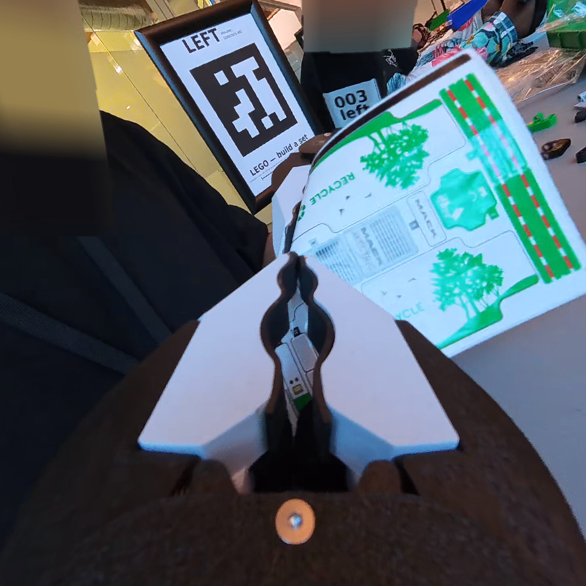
* **the white sticker sheet located at x=441, y=204 observed depth:** 5.2 inches
* **the pale table located at x=548, y=410 observed depth:** 5.9 inches
* **camera distance difference the spot at x=52, y=377 vs the spot at x=135, y=422:** 5.4 inches
* **depth reading for the spot at x=53, y=356:** 8.3 inches
